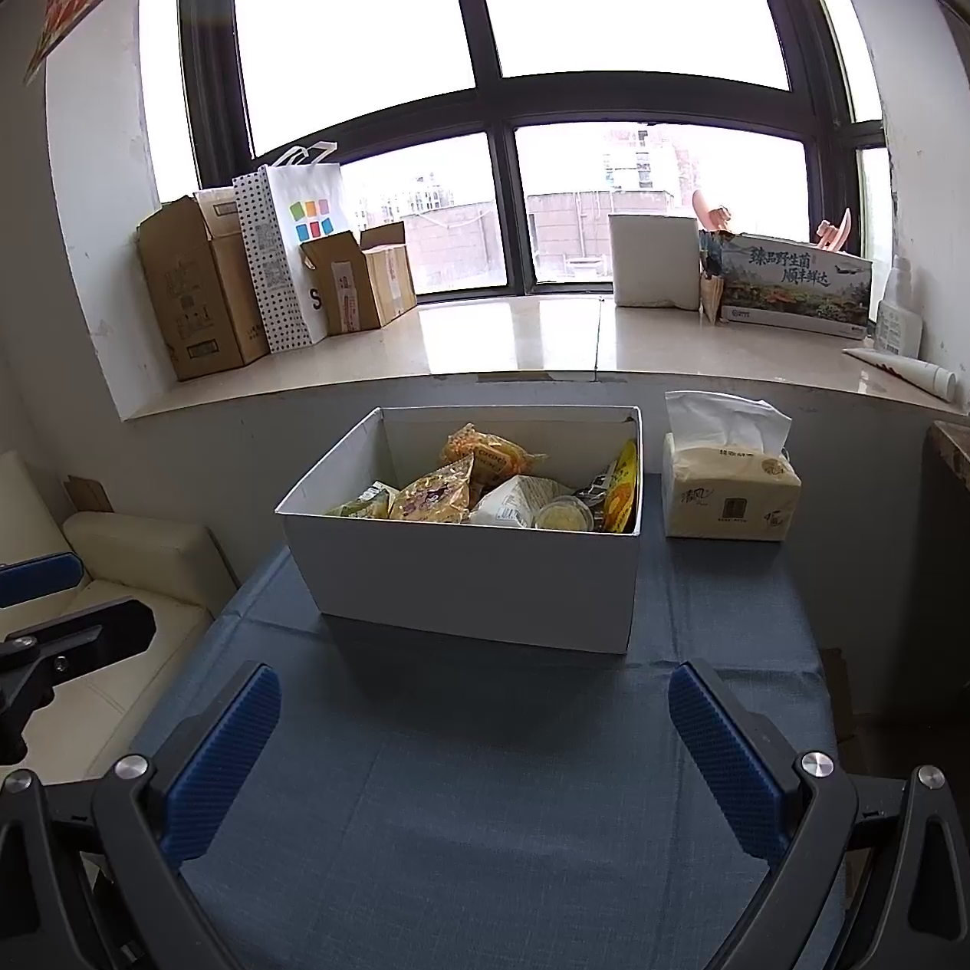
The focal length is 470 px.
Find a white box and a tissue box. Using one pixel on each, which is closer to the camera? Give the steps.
White box: at (493, 583), depth ~ 34.1 cm
Tissue box: at (718, 493), depth ~ 40.3 cm
Depths: 34.1 < 40.3
Closer to the camera: white box
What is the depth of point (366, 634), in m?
0.409
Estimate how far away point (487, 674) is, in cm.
35.9
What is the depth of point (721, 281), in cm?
59.8
